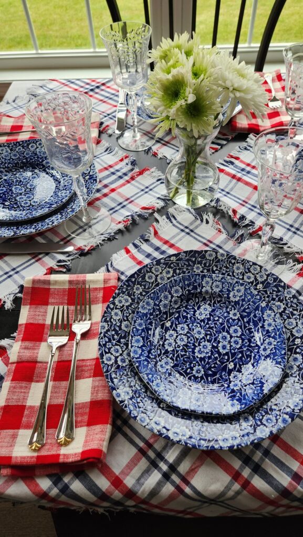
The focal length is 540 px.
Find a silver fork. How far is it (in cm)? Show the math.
Location: (70, 397)
Edge pixels: (63, 445), (85, 285)
Span in pixels = √((85 - 63)² + (445 - 285)²) = 162 px
True span ≈ 16.9 cm
Distance = focal length × true span / span in pixels = 540 × 16.9 / 162 = 56.3 cm
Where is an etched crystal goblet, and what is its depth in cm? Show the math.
Location: (129, 71)
Edge pixels: (125, 21), (136, 150)
Span in pixels = √((136 - 125)² + (150 - 21)²) = 129 px
True span ≈ 19.8 cm
Distance = focal length × true span / span in pixels = 540 × 19.8 / 129 = 82.9 cm
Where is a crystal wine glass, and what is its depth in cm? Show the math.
Location: (69, 150)
Edge pixels: (53, 92), (93, 237)
Span in pixels = √((93 - 53)² + (237 - 92)²) = 150 px
True span ≈ 19.8 cm
Distance = focal length × true span / span in pixels = 540 × 19.8 / 150 = 71.3 cm
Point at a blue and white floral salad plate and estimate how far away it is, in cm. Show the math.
Location: (208, 343)
Edge pixels: (132, 321), (284, 367)
Span in pixels = √((284 - 132)² + (367 - 321)²) = 159 px
True span ≈ 17.6 cm
Distance = focal length × true span / span in pixels = 540 × 17.6 / 159 = 59.8 cm
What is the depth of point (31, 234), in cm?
74.1
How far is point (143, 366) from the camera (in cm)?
57.5
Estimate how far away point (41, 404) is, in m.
0.563
